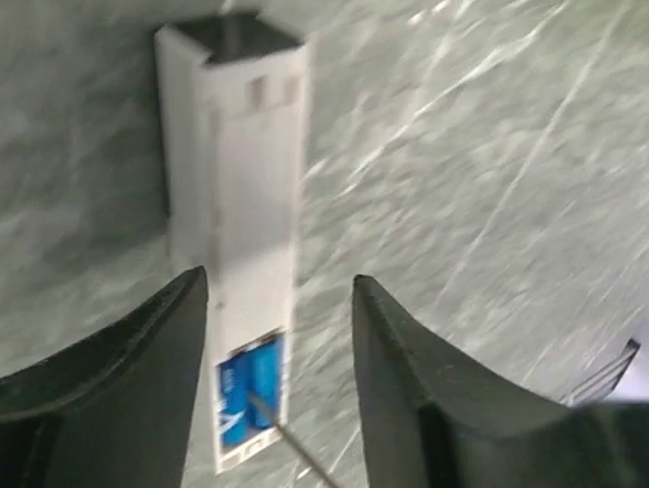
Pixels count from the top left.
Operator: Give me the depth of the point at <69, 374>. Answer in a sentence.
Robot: From where the picture was taken, the point at <69, 374> is about 8.3 cm away.
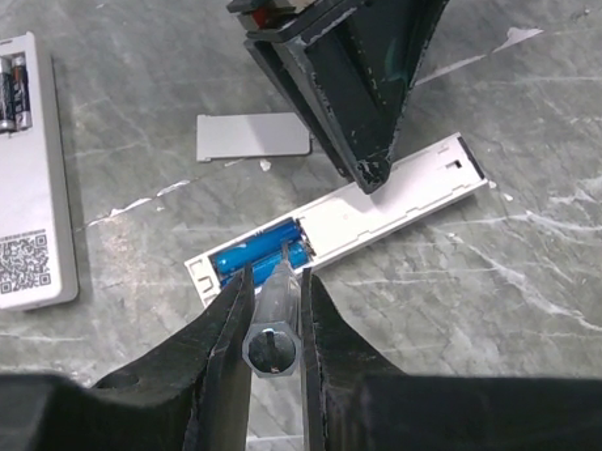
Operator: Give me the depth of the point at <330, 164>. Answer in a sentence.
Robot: From where the picture was taken, the point at <330, 164> is about 27.8 cm away.
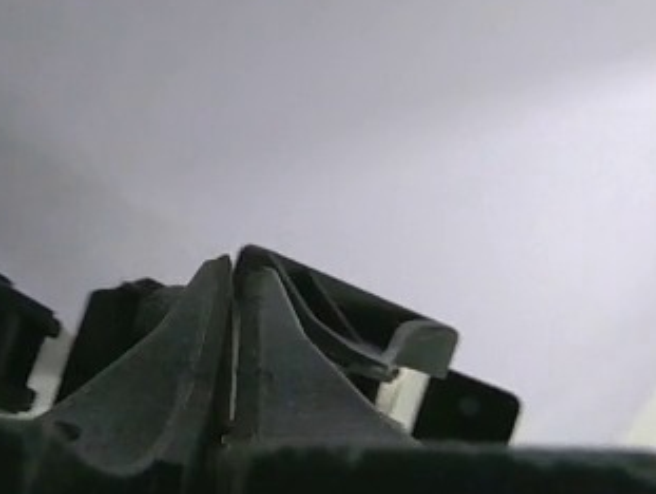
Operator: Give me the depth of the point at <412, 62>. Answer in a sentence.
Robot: From where the picture was taken, the point at <412, 62> is about 75.7 cm away.
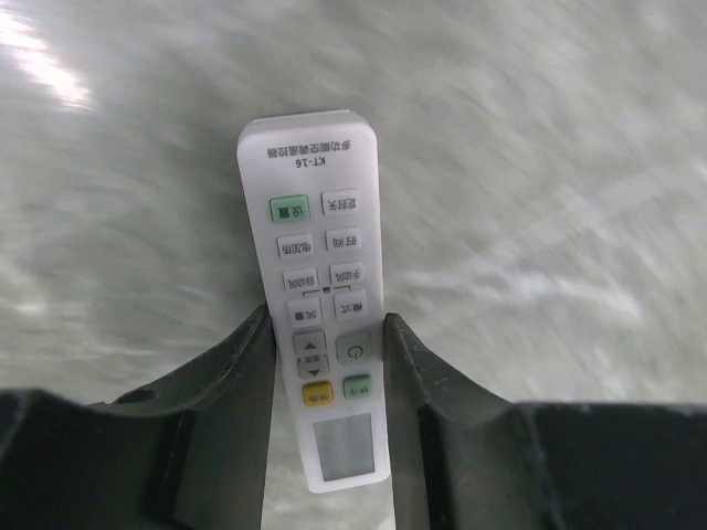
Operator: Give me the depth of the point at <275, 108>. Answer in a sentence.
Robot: From where the picture was taken, the point at <275, 108> is about 12.5 cm away.
